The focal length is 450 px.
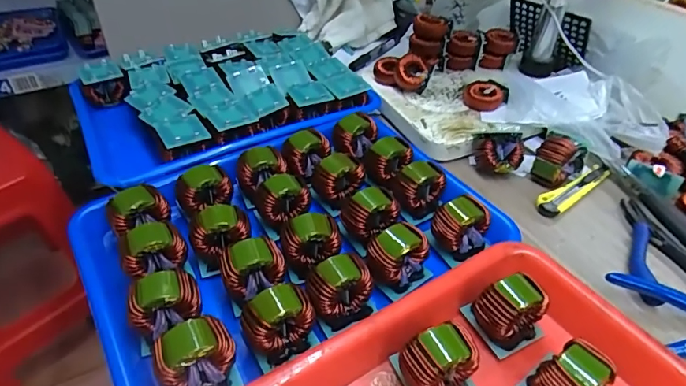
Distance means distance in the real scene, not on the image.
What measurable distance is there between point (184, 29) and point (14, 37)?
0.846 meters

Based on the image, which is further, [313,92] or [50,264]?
[50,264]

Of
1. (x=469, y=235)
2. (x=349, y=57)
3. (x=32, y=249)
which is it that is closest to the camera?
(x=469, y=235)

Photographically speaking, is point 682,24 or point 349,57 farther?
point 349,57

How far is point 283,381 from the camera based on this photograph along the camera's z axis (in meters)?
0.280

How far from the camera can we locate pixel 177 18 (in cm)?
80.3

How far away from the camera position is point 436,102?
57.5cm

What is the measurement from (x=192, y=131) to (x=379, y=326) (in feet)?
0.930

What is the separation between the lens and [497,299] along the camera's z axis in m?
0.322

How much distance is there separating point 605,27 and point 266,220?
0.504 metres

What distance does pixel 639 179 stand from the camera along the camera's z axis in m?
0.481

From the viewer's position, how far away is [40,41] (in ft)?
4.333

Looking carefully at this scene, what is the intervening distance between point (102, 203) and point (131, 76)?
23.9 cm

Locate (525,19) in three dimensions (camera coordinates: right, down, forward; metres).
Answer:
(0.264, -0.252, 0.655)

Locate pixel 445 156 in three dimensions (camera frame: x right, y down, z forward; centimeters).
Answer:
(11.6, -4.2, 51.5)

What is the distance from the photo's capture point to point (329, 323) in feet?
1.101

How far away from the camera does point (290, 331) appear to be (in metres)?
0.320

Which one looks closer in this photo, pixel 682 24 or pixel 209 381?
pixel 209 381

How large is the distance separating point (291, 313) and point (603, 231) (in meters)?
0.322

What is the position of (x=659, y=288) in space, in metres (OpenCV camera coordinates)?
(0.253, 0.076, 0.360)

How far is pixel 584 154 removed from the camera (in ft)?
1.565

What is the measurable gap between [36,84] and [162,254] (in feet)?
3.882

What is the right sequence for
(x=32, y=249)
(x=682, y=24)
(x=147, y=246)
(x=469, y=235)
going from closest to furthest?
(x=147, y=246)
(x=469, y=235)
(x=682, y=24)
(x=32, y=249)
